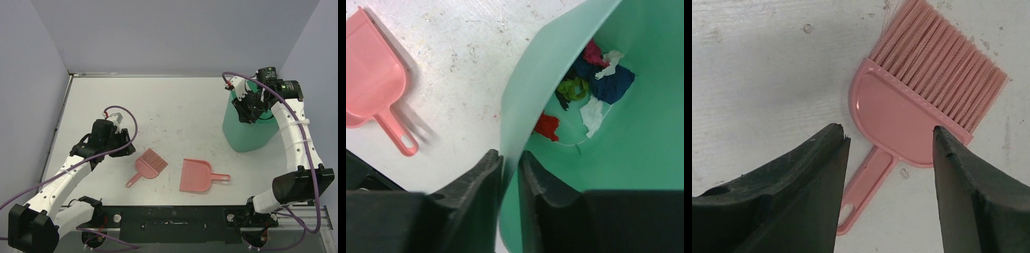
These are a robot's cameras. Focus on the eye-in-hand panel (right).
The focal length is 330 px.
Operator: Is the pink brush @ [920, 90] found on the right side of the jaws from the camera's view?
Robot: Yep.
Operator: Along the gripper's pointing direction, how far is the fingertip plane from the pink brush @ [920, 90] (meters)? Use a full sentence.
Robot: Depth-wise, along the approach, the pink brush @ [920, 90] lies in front of the fingers by 0.093 m.
